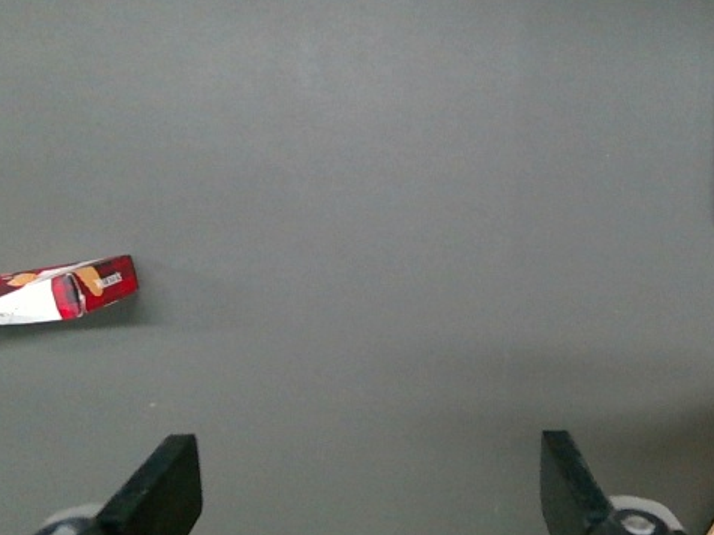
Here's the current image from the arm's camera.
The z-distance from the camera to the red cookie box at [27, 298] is 54.0 centimeters.
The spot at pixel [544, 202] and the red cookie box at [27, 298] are 48.5 centimeters apart.
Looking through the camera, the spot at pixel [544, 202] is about 56.4 centimeters away.
